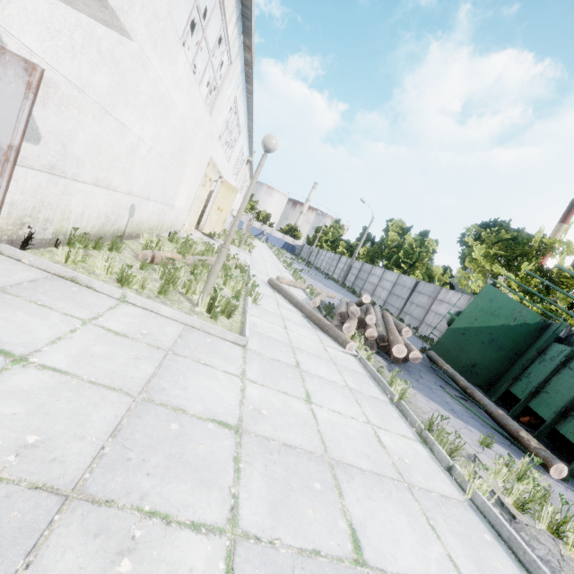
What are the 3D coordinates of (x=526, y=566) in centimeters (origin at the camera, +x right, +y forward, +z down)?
(232, 278, 270)

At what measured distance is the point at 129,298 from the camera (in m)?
4.41

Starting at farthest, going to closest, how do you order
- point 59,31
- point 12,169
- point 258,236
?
point 258,236
point 59,31
point 12,169

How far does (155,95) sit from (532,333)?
43.8 feet

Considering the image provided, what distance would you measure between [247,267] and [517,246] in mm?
16950

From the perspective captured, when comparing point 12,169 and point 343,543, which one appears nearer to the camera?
point 343,543

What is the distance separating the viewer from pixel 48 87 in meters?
3.76

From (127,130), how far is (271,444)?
6.51 metres

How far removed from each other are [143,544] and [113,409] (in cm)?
110

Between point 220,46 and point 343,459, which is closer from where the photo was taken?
point 343,459

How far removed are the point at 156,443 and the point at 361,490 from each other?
1.99 metres

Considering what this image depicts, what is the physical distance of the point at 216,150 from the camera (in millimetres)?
14086

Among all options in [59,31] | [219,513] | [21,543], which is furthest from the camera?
[59,31]

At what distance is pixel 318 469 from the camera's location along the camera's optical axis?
2.81 m

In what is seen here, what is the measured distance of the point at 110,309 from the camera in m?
3.98

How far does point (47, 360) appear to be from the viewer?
8.49ft

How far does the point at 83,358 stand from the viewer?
9.25ft

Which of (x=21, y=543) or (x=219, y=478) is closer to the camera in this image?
(x=21, y=543)

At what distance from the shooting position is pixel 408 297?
23234mm

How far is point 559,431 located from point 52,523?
31.6 feet

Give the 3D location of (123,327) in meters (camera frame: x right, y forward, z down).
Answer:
(-2.10, 3.68, 0.52)

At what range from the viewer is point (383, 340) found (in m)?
8.78

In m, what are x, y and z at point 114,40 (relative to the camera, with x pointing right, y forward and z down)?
(-2.72, 4.52, -3.88)
